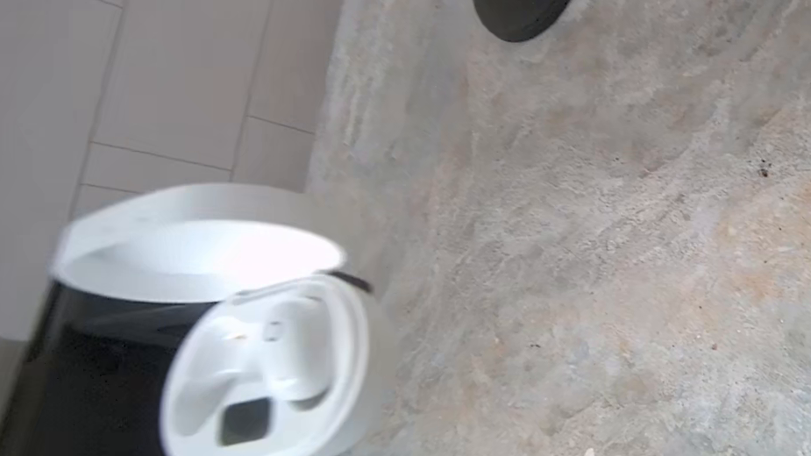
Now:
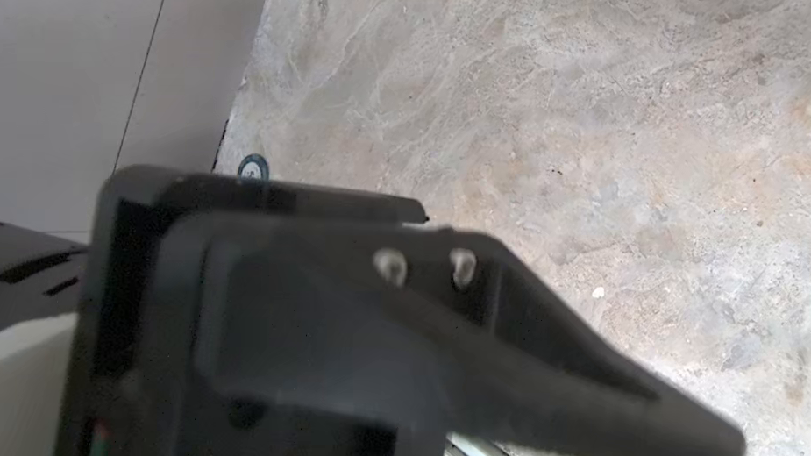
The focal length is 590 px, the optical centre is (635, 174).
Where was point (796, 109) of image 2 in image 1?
[720, 233]
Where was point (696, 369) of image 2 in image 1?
out of view
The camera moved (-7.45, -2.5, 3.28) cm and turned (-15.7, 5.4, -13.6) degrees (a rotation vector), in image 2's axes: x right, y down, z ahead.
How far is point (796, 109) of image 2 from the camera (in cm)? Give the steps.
In image 1: (720, 233)
Lens distortion: small
With the camera's turn undone = (720, 233) rotated by (15.7, -5.4, 13.6) degrees = (667, 84)
Disparity in x = 667 - 796 = -129 px
Pixels from centre = 667 - 635 = 32 px
Depth = (focal length * move right - pixels from centre * move ahead) / disparity = (590 * (-7.45) - 32 * 3.28) / (-129) = (-4395.5 - 104.96) / (-129) = -4500.46 / (-129) = 34.9 cm
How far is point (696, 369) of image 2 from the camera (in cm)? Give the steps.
In image 1: out of view, so can't triangulate
Depth ≈ 37.1 cm
